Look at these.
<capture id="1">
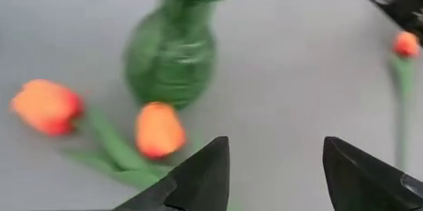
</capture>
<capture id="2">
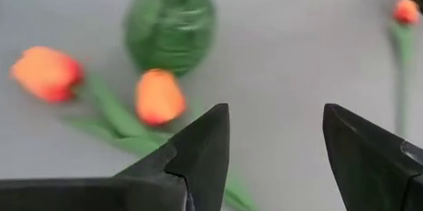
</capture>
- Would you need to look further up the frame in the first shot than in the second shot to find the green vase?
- no
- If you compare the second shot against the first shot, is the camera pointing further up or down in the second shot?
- down
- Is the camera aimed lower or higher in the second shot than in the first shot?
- lower
